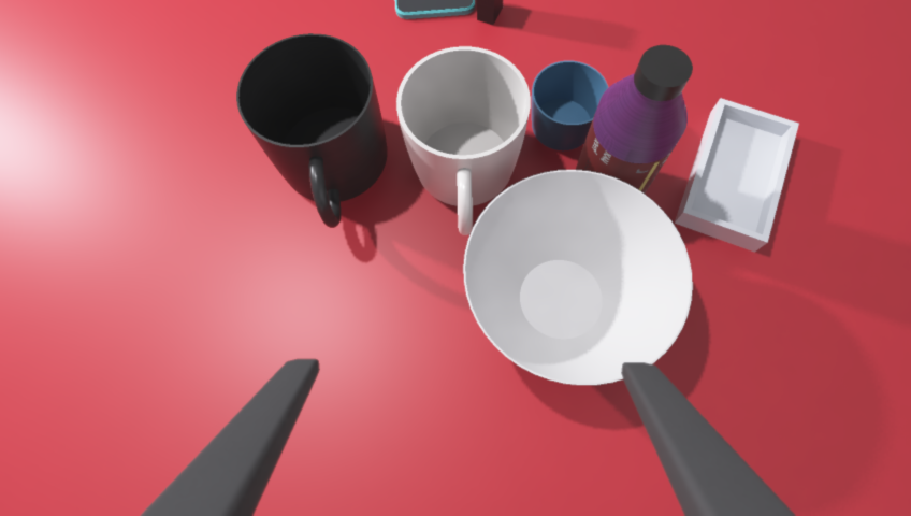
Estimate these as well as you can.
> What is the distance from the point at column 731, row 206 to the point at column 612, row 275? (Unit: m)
About 0.121 m.
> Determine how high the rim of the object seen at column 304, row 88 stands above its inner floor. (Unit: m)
About 0.086 m.
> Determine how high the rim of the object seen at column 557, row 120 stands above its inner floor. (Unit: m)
About 0.043 m.
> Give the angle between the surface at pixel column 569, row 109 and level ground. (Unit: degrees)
About 0°.
